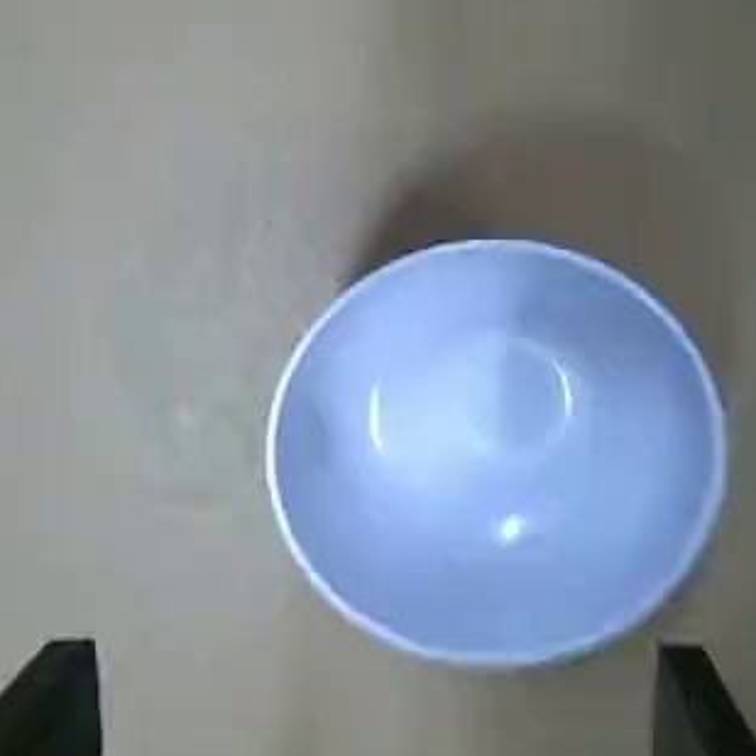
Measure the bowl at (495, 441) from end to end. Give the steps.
Physical size ~ 13.6 cm
Edges: (267, 453), (725, 453)
Apparent size = 725 - 267 = 458 px
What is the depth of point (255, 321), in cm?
32.8
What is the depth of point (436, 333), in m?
0.314
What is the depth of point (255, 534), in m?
0.349
